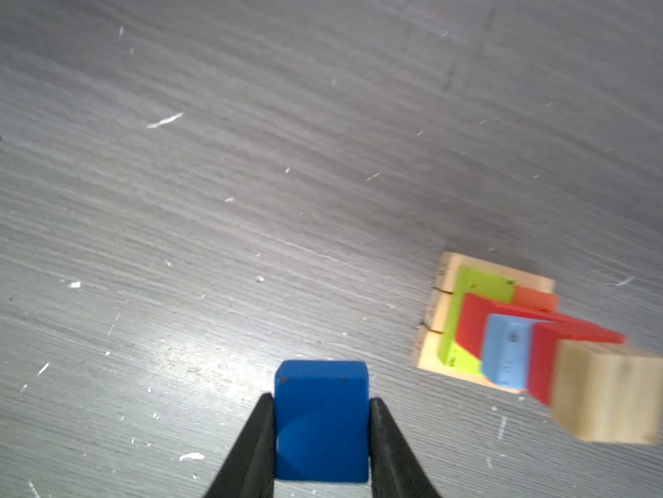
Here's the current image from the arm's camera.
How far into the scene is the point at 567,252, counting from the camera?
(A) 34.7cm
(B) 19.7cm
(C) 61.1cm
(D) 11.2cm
(B)
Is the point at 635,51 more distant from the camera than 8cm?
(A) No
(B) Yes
(B)
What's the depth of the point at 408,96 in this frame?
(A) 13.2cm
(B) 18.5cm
(B)
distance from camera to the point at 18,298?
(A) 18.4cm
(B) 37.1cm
(A)
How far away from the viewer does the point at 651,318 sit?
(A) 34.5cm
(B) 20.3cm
(B)
